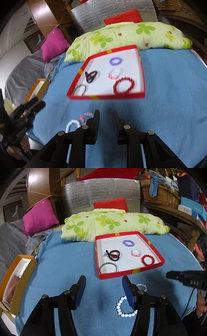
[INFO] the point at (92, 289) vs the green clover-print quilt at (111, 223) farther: green clover-print quilt at (111, 223)
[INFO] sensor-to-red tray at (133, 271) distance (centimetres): 25.0
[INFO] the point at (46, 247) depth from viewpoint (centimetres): 46.9
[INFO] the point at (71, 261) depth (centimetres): 34.2
